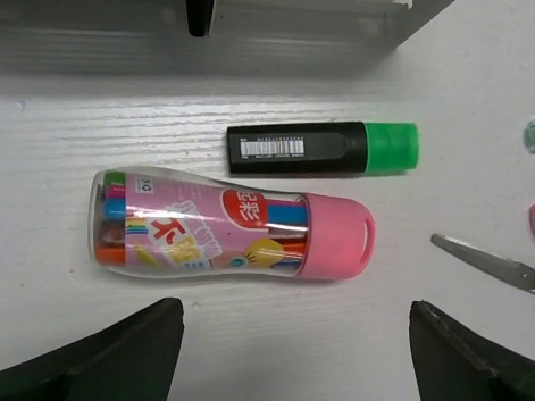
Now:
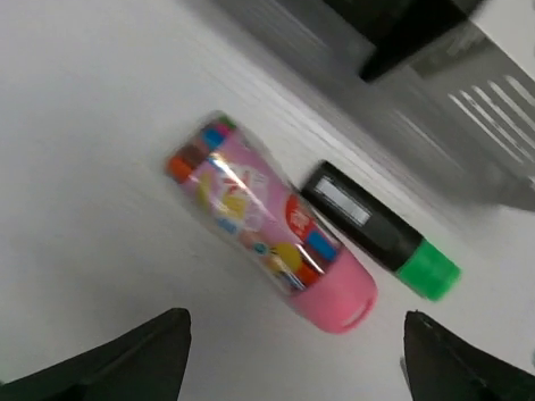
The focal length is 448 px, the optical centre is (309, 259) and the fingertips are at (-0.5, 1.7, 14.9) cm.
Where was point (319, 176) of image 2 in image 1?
[237, 143]
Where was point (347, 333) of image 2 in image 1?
[370, 260]
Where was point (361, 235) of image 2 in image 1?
[311, 162]
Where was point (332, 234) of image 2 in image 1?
[286, 193]
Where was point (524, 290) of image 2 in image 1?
[473, 99]
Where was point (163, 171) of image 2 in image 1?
[99, 267]
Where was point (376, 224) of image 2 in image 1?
[314, 143]
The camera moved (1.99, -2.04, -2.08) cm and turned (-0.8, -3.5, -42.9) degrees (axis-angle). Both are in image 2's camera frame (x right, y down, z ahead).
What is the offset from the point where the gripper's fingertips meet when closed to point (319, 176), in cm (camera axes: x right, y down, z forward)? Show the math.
In image 1: (237, 143)
Lens distortion: small
Corrected for the turn = (237, 143) rotated by (0.8, 3.5, 42.9) degrees = (362, 129)
Parallax in y = 129 - 176 = -47 px
Pixels from centre = 129 - 259 = -130 px
Depth = (focal length · move down - pixels from centre · move ahead) / parallax = (448 · (-2.04) - (-130) · (-2.08)) / (-47) = (-913.92 - 270.4) / (-47) = -1184.32 / (-47) = 25.2 cm
Right of the camera = (x - centre x) · depth / focal length = (319 - 309) · 25.2 / 448 = 0.6 cm
Down from the camera = (y - centre y) · depth / focal length = (176 - 259) · 25.2 / 448 = -4.7 cm
Offset = (right, down, depth) - fingertips = (0.6, -4.7, 25.2) - (-0.5, 1.7, 14.9) = (1.1, -6.4, 10.3) cm
Between the fingers? no
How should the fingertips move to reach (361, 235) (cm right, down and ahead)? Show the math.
In image 1: (311, 162)
Lens distortion: small
Corrected for the turn = (311, 162) rotated by (0.8, 3.5, 42.9) degrees = (404, 193)
Parallax in x = 404 - 361 = 43 px
Pixels from centre = 404 - 309 = 95 px
Depth = (focal length · move right - pixels from centre · move ahead) / parallax = (448 · 1.99 - 95 · (-2.08)) / 43 = (891.52 - (-197.6)) / 43 = 1089.12 / 43 = 25.3 cm
Right of the camera = (x - centre x) · depth / focal length = (361 - 309) · 25.3 / 448 = 2.9 cm
Down from the camera = (y - centre y) · depth / focal length = (235 - 259) · 25.3 / 448 = -1.4 cm
Offset = (right, down, depth) - fingertips = (2.9, -1.4, 25.3) - (-0.5, 1.7, 14.9) = (3.4, -3.1, 10.4) cm
Between the fingers? no
